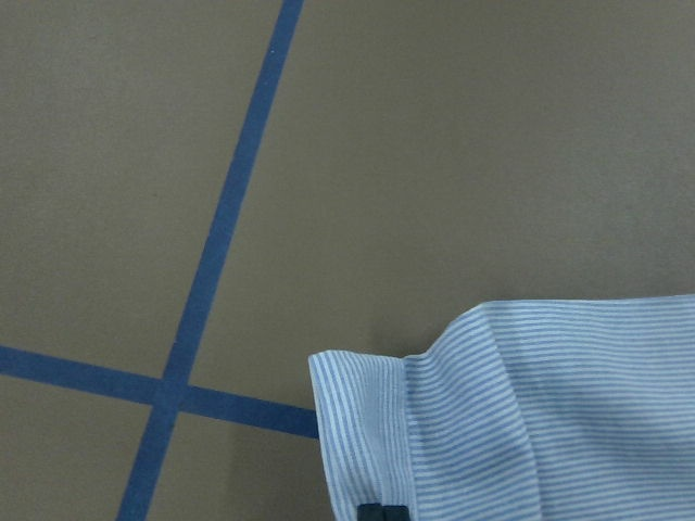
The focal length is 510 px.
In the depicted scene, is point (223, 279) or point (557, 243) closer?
point (223, 279)

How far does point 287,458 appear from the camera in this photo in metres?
0.18

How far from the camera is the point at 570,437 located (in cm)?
19.0

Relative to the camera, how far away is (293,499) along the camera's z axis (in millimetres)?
179

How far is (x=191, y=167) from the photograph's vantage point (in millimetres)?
220

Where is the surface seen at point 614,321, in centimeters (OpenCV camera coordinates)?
(11.1, 2.4, 21.0)

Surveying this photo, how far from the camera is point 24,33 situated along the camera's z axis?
0.23 meters

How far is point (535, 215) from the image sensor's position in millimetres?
229

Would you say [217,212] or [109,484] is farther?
[217,212]

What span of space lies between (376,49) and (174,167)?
0.12 metres

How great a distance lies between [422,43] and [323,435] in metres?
0.20

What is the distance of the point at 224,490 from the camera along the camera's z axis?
17.8 cm

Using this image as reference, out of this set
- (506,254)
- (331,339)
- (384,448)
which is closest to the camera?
(384,448)

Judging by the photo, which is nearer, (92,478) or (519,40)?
(92,478)

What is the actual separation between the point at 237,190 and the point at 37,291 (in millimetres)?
87

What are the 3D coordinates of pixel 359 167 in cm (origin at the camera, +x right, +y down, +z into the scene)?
(0.5, -4.3, 22.8)

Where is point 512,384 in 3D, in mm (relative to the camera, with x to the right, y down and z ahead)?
(63, 46, 193)

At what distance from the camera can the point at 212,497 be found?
177 millimetres

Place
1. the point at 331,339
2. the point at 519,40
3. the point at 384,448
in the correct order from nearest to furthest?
the point at 384,448 < the point at 331,339 < the point at 519,40

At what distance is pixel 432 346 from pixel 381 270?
0.125 feet

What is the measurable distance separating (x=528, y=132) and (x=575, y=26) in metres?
0.08

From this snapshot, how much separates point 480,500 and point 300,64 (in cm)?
20.3

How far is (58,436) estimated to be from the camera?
18.0 cm
